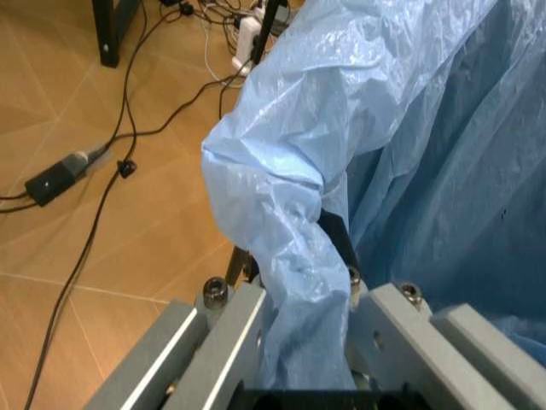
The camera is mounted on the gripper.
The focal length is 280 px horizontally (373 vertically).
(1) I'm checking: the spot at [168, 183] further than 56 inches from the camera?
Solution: nope
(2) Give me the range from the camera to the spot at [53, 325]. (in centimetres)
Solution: The depth is 57.6 centimetres.
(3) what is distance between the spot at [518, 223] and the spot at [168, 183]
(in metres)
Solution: That's roughly 0.810 metres.
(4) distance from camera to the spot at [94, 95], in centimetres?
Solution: Estimated at 91.4 centimetres.
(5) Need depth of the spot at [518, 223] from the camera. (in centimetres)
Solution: The depth is 15.8 centimetres.
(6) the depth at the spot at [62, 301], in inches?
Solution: Around 23.7 inches.
